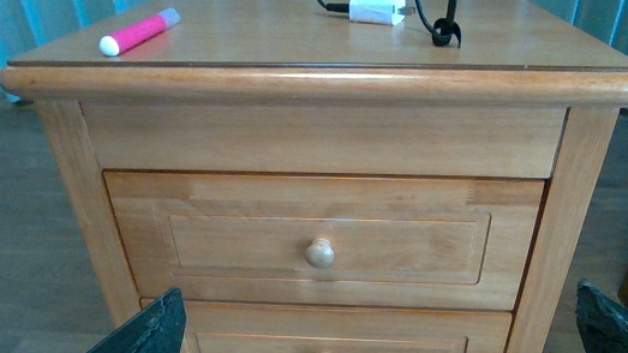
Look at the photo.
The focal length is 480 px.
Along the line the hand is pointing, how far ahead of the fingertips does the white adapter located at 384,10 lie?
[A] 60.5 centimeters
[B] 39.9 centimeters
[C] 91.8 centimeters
B
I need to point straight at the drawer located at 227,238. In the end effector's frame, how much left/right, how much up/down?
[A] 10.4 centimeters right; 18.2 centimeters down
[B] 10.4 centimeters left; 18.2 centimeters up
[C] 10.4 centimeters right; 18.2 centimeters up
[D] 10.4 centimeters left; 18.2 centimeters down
D
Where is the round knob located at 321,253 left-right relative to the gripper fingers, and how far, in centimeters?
1.9 centimeters left
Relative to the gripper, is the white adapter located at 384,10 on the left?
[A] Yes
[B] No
B
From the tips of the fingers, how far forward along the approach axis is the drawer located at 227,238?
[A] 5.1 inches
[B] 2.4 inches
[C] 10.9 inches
C
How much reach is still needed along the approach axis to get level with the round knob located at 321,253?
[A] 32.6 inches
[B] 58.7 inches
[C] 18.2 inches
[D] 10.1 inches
D
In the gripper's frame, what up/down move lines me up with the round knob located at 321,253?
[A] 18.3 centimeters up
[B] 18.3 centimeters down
B
